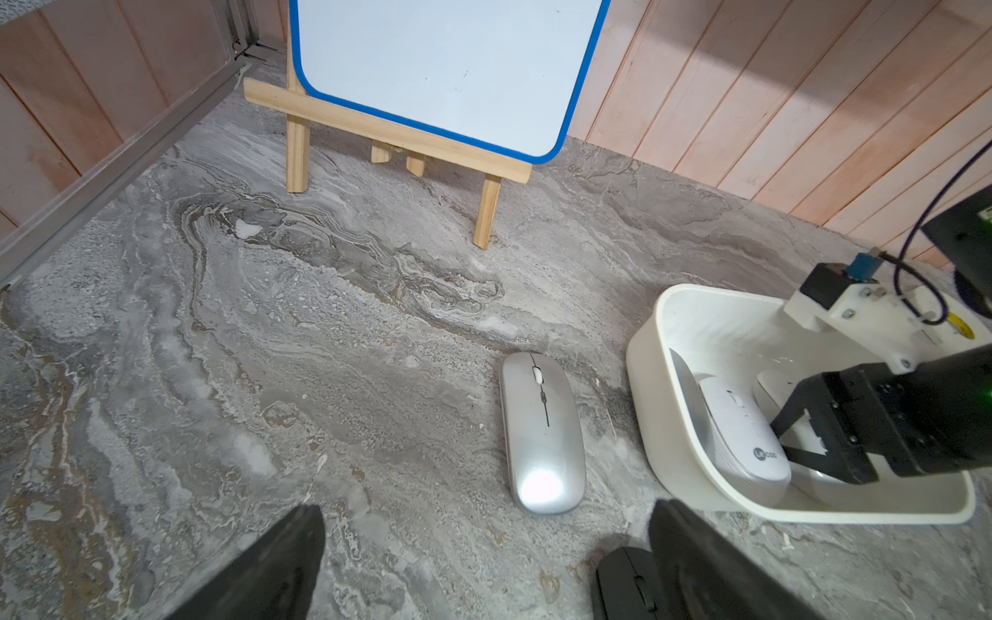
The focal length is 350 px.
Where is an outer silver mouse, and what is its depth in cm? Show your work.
Position in the image: (545, 450)
Edge pixels: (506, 436), (580, 428)
Apparent span = sqrt((580 - 506)^2 + (436 - 428)^2) = 74 px
Physical span: about 5.3 cm
Depth = focal length * physical span / apparent span = 350 * 5.3 / 74 = 25.1 cm
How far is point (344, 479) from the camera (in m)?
0.218
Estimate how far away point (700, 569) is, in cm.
7.5
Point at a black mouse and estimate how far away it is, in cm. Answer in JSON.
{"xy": [628, 595], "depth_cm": 20.3}
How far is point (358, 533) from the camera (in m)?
0.205
